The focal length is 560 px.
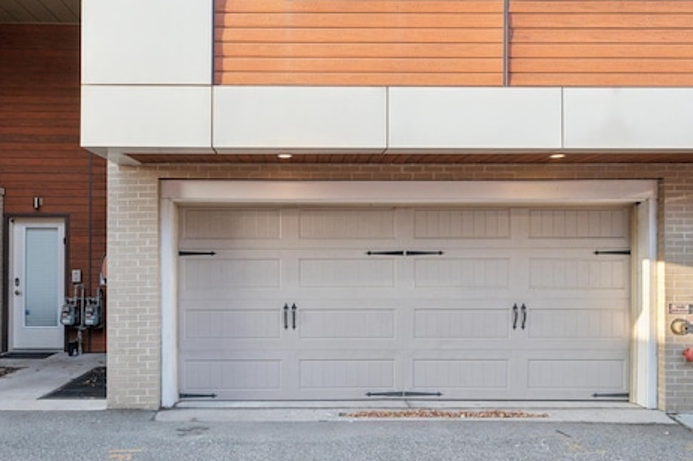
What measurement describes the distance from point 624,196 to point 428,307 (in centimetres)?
244

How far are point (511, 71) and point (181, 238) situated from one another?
12.8ft

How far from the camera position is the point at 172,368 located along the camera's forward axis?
6148mm

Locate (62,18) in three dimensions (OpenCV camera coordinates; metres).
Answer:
(-4.77, -3.55, 9.16)

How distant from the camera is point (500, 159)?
6.07m

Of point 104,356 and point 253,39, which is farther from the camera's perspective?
point 104,356

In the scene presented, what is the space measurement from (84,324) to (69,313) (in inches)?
11.7

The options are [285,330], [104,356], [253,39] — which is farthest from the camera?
[104,356]

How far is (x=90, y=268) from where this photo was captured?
9210 mm

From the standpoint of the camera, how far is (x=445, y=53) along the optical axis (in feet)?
18.0

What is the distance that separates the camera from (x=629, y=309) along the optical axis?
677cm

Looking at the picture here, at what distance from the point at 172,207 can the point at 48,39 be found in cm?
537

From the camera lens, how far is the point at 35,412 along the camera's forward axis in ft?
18.8

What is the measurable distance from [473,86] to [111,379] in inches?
188

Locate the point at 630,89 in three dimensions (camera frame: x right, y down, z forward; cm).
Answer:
(256, -128, 543)

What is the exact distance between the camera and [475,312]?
21.8ft

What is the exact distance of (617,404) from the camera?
6561 millimetres

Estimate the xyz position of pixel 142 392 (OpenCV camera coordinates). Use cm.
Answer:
(-222, 177, 590)

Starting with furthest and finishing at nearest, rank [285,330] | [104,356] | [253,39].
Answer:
[104,356] → [285,330] → [253,39]

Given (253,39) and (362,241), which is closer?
(253,39)

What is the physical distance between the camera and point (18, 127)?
30.3 ft

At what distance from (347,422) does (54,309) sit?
616 cm
